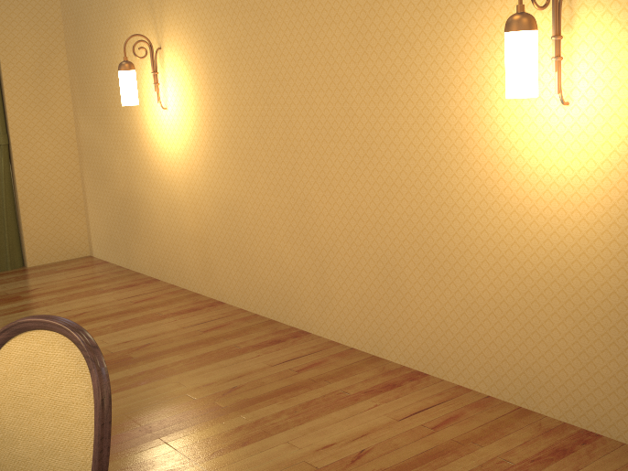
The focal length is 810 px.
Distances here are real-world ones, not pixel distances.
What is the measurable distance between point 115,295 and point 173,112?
53.5 inches

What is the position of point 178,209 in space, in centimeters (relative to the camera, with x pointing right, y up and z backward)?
(-95, 18, -569)

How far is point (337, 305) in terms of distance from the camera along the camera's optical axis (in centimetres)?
440

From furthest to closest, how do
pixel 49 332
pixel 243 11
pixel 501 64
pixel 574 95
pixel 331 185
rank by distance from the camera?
1. pixel 243 11
2. pixel 331 185
3. pixel 501 64
4. pixel 574 95
5. pixel 49 332

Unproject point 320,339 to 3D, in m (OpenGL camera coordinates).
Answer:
(0.04, -0.58, -4.52)

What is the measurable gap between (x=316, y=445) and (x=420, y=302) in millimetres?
954

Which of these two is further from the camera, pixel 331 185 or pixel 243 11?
pixel 243 11

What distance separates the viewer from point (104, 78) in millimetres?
6299

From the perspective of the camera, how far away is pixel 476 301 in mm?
3578

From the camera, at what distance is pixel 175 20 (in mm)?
5273

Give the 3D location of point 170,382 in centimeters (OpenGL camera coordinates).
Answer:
(-71, -73, -402)

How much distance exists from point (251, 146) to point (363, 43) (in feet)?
3.89

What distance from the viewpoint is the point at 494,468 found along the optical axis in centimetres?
297

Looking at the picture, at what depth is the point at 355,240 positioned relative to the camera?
13.7 ft

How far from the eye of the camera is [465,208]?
354 cm

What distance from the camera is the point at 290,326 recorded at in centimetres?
480

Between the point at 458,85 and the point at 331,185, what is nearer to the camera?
the point at 458,85

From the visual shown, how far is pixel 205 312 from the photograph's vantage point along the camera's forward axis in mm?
5193

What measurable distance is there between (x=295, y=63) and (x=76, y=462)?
9.73ft

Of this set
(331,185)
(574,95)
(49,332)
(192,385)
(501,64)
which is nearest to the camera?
(49,332)

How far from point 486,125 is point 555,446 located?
4.27ft

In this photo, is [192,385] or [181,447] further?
[192,385]

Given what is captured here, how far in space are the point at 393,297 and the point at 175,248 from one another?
2.29m
